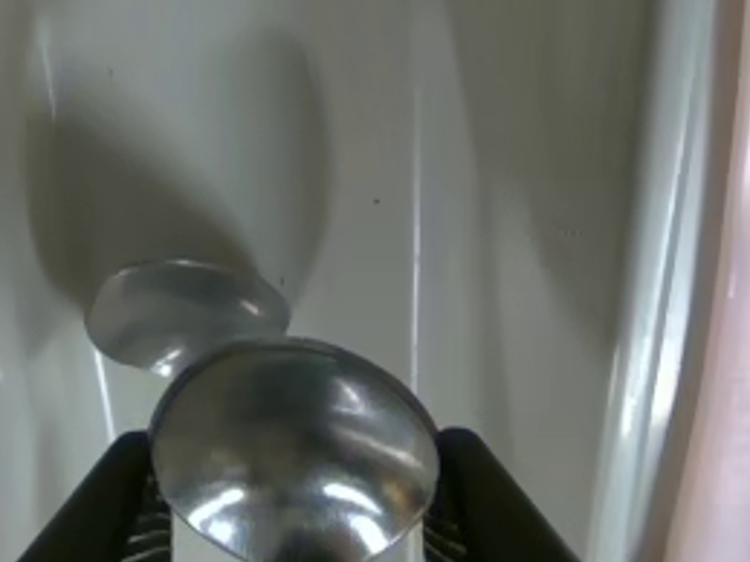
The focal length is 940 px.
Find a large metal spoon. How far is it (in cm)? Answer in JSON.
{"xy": [293, 453], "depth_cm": 8.5}
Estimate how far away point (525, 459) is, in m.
0.16
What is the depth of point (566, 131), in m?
0.14
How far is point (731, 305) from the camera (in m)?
0.15
